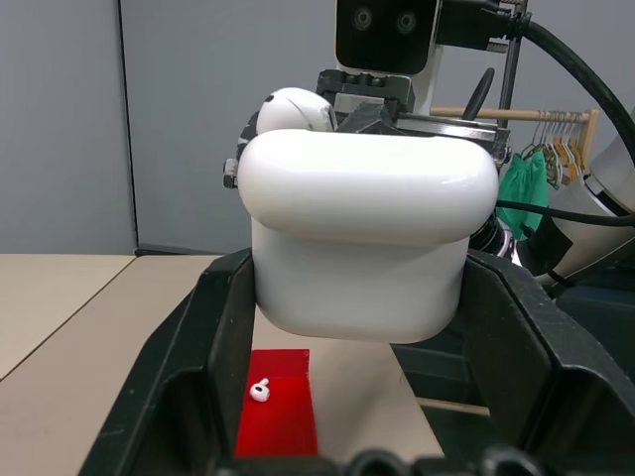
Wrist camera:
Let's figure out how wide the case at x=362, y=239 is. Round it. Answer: Somewhere near 5 centimeters.
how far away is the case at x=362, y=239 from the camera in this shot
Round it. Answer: The case at x=362, y=239 sits about 8 centimeters away.
